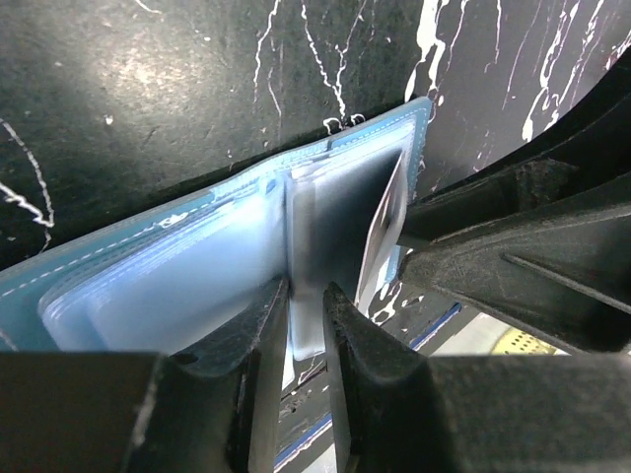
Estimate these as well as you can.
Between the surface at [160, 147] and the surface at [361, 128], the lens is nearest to the surface at [160, 147].
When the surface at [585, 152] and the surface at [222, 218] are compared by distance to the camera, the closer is the surface at [222, 218].
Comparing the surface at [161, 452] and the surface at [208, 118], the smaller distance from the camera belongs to the surface at [161, 452].
